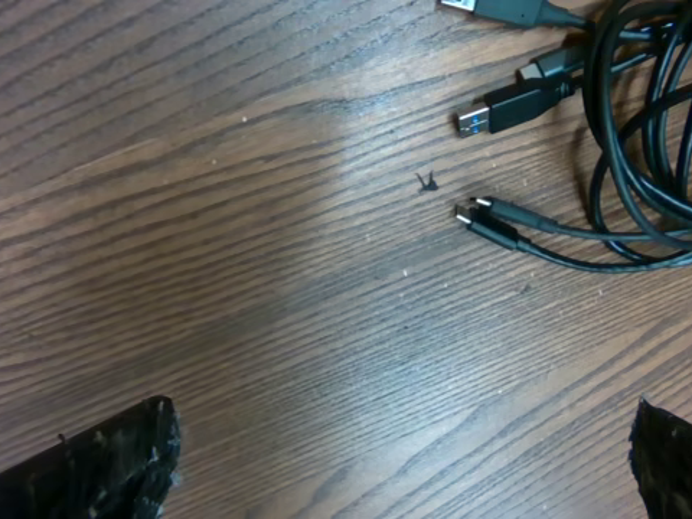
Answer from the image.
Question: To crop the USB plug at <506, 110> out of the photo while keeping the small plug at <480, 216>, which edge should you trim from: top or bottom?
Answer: Top.

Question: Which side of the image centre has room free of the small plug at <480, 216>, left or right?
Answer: Left.

